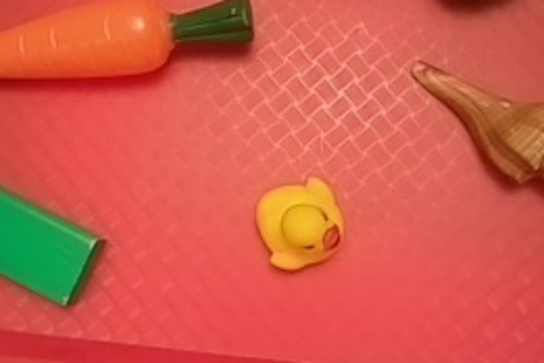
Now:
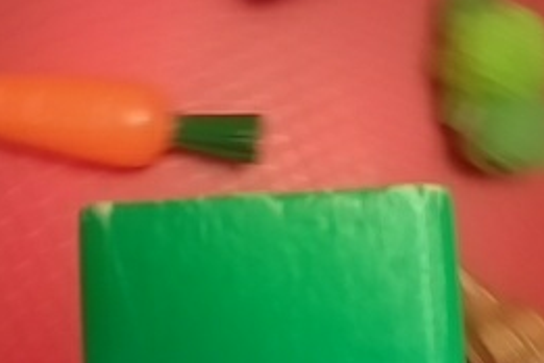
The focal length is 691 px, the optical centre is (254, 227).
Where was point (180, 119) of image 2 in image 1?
[179, 18]
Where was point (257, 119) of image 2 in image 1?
[244, 0]
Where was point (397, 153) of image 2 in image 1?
[380, 2]
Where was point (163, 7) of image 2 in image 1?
out of view
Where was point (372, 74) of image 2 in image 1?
out of view
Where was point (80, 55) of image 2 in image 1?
out of view
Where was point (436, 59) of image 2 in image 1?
out of view
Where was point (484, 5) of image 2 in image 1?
out of view
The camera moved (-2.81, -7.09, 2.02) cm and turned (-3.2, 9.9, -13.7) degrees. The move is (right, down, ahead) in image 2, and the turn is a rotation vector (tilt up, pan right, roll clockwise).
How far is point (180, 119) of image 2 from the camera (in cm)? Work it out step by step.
Match in image 1: (179, 18)
Lens distortion: small
Without the rotation = (179, 18) rotated by (3.2, -9.9, 13.7) degrees = (113, -58)
Disparity in y = -58 - 119 = -177 px
Pixels from centre = -58 - 227 = -285 px
Depth = (focal length × move down - pixels from centre × move ahead) / disparity = (691 × (-7.09) - (-285) × 2.02) / (-177) = (-4899.19 - (-575.7)) / (-177) = -4323.49 / (-177) = 24.4 cm
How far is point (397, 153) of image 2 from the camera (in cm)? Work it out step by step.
Match in image 1: (380, 2)
Lens distortion: small
Without the rotation = (380, 2) rotated by (3.2, -9.9, 13.7) degrees = (315, -13)
Disparity in y = -13 - 153 = -166 px
Pixels from centre = -13 - 227 = -240 px
Depth = (focal length × move down - pixels from centre × move ahead) / disparity = (691 × (-7.09) - (-240) × 2.02) / (-166) = (-4899.19 - (-484.8)) / (-166) = -4414.39 / (-166) = 26.6 cm
